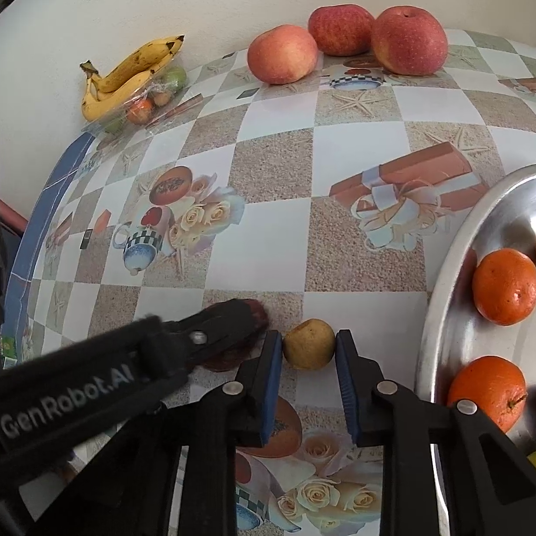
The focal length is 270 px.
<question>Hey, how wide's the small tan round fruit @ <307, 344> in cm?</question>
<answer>2.4 cm.</answer>
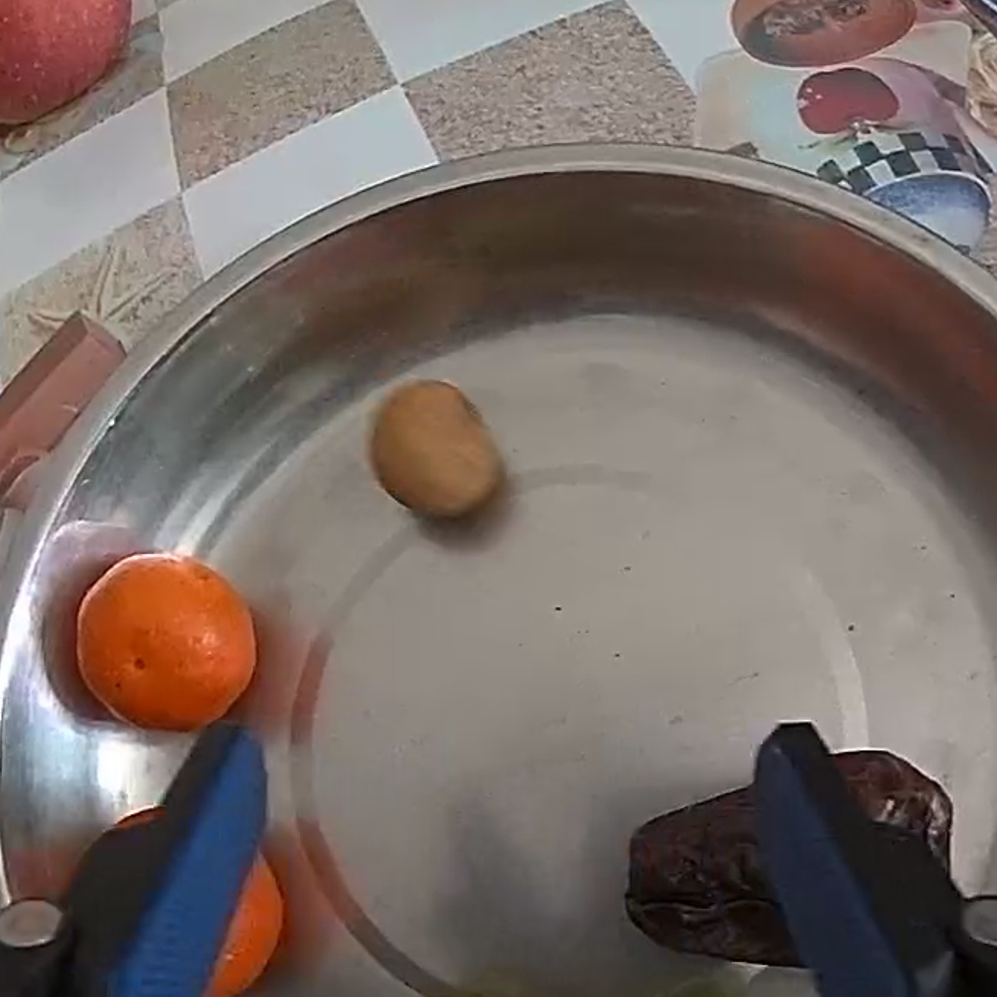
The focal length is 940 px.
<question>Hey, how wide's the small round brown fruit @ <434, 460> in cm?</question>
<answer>2.4 cm.</answer>
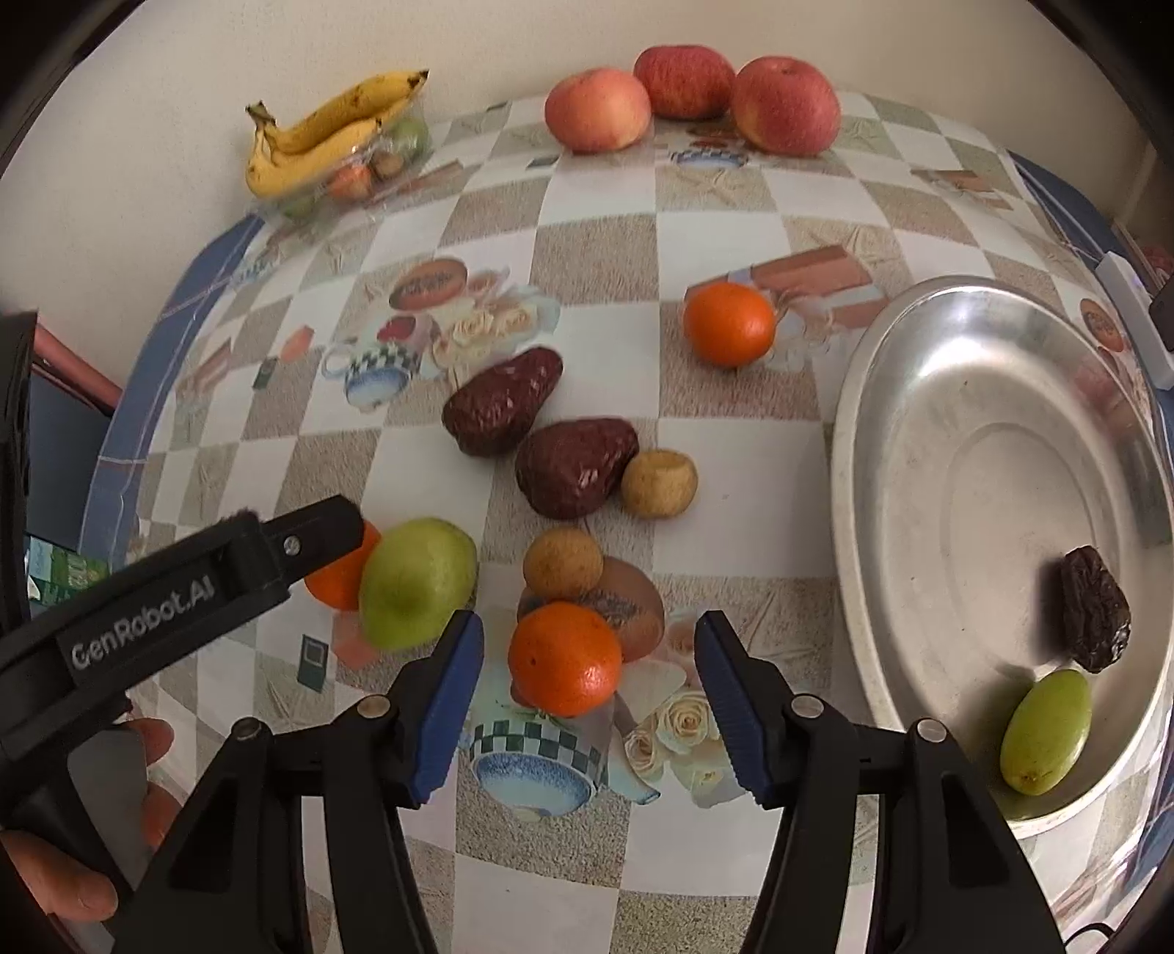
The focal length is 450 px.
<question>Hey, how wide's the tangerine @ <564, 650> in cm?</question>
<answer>3.4 cm.</answer>
